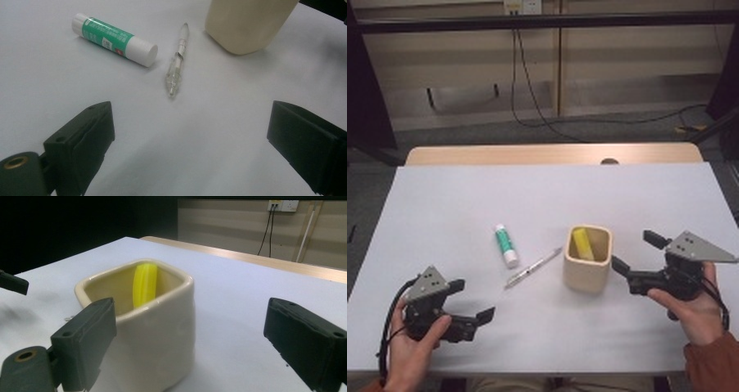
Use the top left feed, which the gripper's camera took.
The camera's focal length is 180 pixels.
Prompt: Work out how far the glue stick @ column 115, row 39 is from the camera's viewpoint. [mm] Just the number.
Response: 184

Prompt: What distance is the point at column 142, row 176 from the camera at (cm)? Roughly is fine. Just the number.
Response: 12

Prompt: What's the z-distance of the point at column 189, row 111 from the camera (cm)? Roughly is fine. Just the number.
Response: 17

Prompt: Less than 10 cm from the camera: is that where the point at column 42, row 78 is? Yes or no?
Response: No

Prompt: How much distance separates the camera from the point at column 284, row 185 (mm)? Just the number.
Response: 139

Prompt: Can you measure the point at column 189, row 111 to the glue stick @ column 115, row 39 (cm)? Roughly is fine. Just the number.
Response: 11

